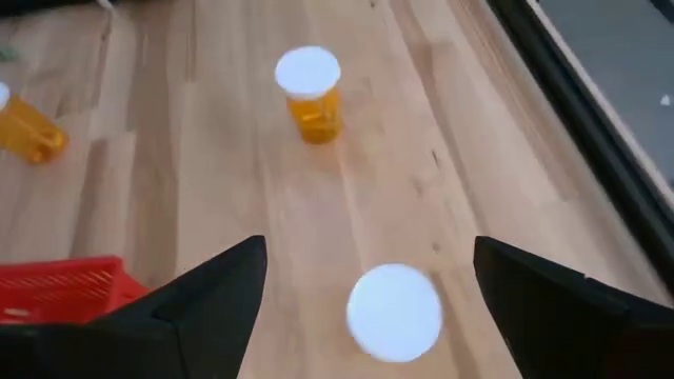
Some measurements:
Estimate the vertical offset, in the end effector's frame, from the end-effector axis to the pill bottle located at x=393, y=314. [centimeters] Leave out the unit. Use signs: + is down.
5.7
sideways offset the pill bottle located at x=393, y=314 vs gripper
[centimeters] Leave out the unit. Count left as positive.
-1.3
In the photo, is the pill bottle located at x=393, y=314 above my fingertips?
no
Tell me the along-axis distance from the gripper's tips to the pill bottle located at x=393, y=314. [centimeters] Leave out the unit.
3.6
